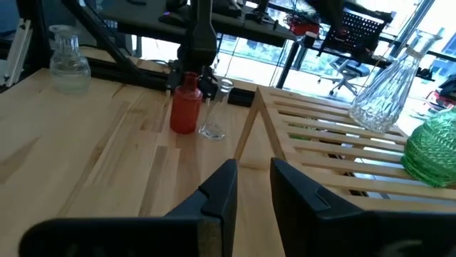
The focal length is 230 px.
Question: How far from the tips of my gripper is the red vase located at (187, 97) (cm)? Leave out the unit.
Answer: 37.7

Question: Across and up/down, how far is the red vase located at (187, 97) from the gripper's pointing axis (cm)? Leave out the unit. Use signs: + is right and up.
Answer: (-10.1, -4.8)

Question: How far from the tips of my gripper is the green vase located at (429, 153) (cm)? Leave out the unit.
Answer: 25.8

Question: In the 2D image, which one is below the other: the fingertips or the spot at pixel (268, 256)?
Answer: the spot at pixel (268, 256)

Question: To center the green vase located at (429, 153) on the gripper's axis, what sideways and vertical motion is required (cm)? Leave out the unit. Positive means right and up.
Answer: (21.1, -6.0)

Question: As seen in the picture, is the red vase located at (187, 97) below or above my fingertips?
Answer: above

